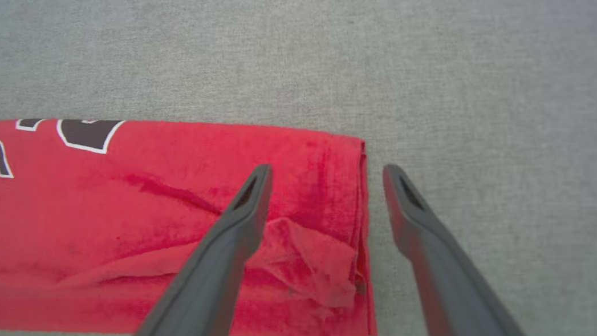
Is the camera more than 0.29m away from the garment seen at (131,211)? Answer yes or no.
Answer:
no
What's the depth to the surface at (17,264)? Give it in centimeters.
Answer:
The estimated depth of the surface at (17,264) from the camera is 17.2cm.
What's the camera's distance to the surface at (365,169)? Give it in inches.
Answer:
The z-distance from the camera to the surface at (365,169) is 6.0in.
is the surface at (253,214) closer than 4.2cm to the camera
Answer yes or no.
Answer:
no
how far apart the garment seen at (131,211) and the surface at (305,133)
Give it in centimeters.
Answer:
The estimated distance from the surface at (305,133) to the garment seen at (131,211) is 10.8cm.
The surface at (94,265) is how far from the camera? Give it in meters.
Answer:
The surface at (94,265) sits 0.165m from the camera.
